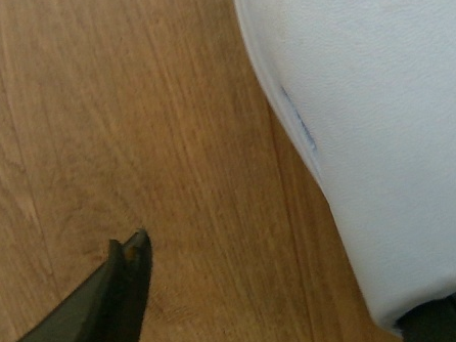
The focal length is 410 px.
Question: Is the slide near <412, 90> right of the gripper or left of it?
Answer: right

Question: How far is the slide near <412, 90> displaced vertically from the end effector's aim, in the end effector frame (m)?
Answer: up 0.045 metres

